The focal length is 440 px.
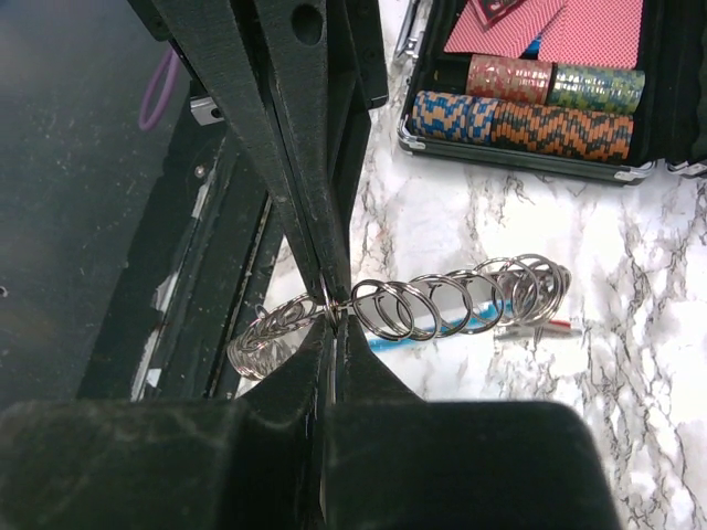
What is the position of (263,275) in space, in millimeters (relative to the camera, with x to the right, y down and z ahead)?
(-87, 8, 405)

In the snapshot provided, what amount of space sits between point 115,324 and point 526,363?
14.66 inches

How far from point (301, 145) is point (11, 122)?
22.58 inches

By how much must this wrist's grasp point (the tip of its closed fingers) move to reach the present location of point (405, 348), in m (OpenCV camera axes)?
(0.047, 0.048, 0.213)

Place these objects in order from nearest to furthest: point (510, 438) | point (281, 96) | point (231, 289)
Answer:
point (510, 438), point (281, 96), point (231, 289)

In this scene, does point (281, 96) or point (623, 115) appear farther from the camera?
point (623, 115)

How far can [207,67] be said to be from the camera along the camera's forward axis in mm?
114

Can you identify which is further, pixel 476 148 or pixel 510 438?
pixel 476 148

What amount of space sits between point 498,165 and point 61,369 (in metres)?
0.449

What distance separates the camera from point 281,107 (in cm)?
12.0

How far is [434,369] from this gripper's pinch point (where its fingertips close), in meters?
0.225

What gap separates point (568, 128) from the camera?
34.4cm

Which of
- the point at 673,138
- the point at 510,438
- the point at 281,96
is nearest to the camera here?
the point at 510,438

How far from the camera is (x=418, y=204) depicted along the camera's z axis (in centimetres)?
39.6

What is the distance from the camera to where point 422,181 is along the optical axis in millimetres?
402

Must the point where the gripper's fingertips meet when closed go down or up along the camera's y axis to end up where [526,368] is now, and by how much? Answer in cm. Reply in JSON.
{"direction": "down", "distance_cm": 6.0}

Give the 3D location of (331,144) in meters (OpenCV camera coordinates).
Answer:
(-0.008, -0.040, 0.139)

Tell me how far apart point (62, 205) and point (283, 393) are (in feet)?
1.622

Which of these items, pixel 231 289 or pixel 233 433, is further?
pixel 231 289

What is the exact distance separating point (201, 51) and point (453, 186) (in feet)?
1.024

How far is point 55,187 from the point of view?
47.2 centimetres

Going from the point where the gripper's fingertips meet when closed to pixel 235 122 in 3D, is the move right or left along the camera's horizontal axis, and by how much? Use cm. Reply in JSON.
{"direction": "left", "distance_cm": 2.7}

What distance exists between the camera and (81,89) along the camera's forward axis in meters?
0.507

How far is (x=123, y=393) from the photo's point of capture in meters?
0.390

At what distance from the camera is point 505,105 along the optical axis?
35.7cm

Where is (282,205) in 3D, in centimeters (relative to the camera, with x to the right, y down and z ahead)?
(-2.2, -1.8, 12.9)

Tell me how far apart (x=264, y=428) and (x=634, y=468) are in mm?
365
